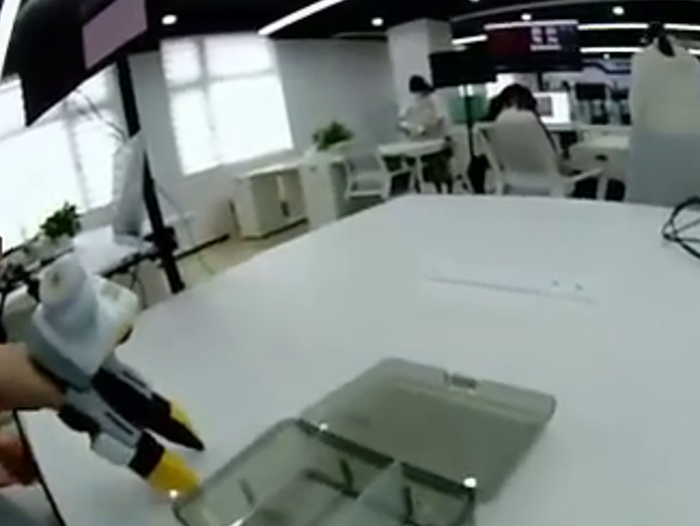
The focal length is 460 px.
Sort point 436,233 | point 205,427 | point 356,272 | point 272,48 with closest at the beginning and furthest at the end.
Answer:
point 205,427 → point 356,272 → point 436,233 → point 272,48

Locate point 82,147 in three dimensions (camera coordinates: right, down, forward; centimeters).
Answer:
(-280.7, -132.5, 411.1)

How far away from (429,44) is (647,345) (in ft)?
18.969

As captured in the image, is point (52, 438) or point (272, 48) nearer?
point (52, 438)

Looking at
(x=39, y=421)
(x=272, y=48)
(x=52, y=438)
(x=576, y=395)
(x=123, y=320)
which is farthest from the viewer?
(x=272, y=48)

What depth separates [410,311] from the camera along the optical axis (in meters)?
0.574

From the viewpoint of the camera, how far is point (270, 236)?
190.32 inches

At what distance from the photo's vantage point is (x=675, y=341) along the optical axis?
14.93 inches

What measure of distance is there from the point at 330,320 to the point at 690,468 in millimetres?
460

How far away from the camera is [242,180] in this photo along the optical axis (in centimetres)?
480.1

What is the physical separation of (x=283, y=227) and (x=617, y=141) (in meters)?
3.465

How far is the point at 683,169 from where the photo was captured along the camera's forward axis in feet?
2.949

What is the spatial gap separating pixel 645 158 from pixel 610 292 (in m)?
0.682

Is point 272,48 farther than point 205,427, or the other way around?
point 272,48

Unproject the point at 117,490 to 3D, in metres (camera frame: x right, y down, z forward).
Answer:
(-0.225, 0.192, 0.345)

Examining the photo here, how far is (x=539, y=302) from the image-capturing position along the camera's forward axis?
525mm

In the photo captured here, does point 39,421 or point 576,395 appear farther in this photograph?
point 39,421

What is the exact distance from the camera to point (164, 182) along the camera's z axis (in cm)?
467.7

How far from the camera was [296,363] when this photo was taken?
507 millimetres

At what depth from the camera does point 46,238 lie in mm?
2853

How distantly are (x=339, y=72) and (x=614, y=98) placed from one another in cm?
365.9

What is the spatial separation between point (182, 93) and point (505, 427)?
5.319 metres

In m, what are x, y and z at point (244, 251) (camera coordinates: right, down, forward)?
(-1.048, -0.141, 4.475)
